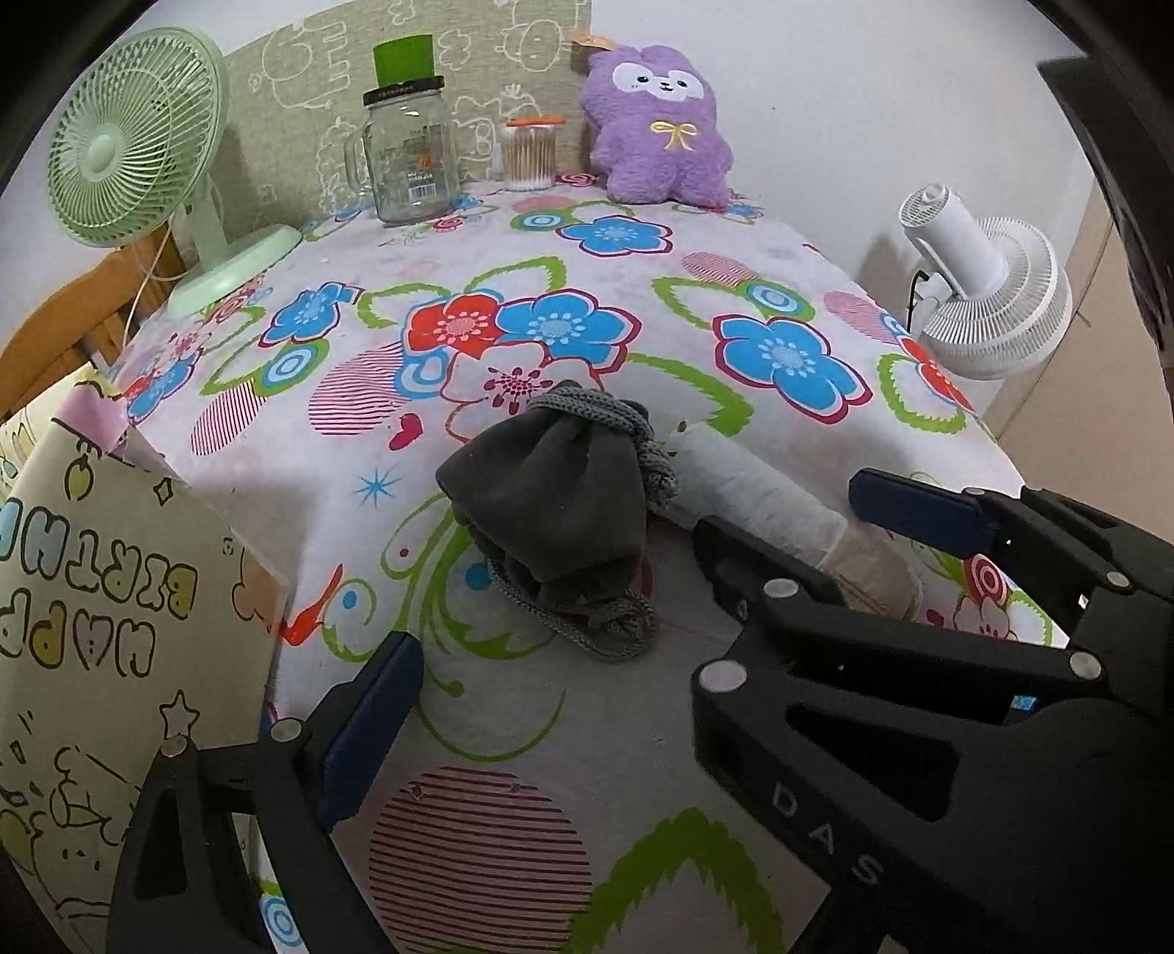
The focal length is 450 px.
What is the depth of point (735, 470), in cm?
12.9
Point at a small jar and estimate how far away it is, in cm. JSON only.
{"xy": [413, 183], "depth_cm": 28.8}
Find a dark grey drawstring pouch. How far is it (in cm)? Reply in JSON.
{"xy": [552, 492], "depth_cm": 10.2}
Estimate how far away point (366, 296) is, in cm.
23.4
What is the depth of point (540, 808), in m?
0.092
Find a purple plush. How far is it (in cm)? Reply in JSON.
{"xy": [662, 147], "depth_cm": 29.6}
